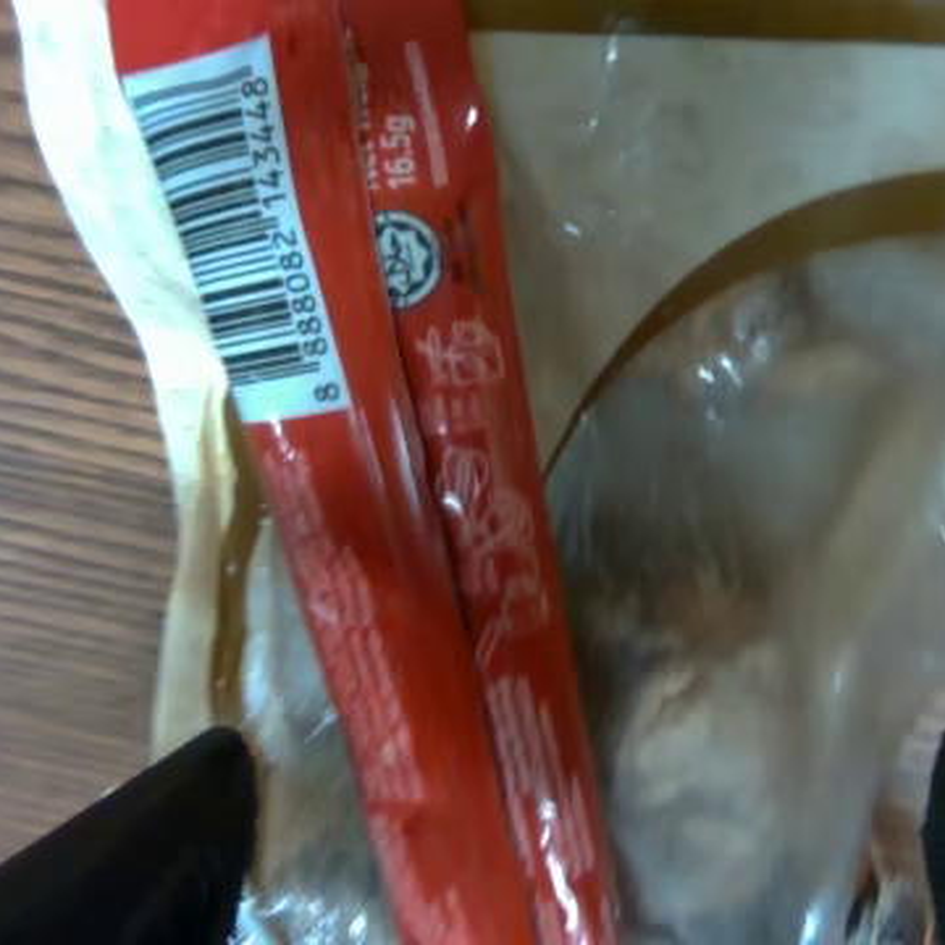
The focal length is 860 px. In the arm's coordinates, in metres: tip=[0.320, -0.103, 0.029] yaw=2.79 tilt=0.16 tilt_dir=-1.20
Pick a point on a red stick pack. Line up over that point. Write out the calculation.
Red stick pack: at (429, 148)
Spot straight below the gripper: (571, 777)
Error right in the image ≈ -0.012 m
Error up in the image ≈ 0.066 m
Image right, in the arm's axes = (cos(yaw), sin(yaw)) = (cos(2.79), sin(2.79)) = (-0.939, 0.344)
Image up, in the arm's axes = (-sin(yaw), cos(yaw)) = (-0.344, -0.939)
Move = error right × image right + error up × image up = -0.012 × (-0.939, 0.344) + 0.066 × (-0.344, -0.939) = (-0.011, -0.066) m
Target = tip + move = (0.320, -0.103) + (-0.011, -0.066) = (0.309, -0.169) m
Length of the move = √((-0.011)² + (-0.066)²) = 0.067 m
Already lined up (within 0.02 m)? 0.067 ≥ 0.02, so no
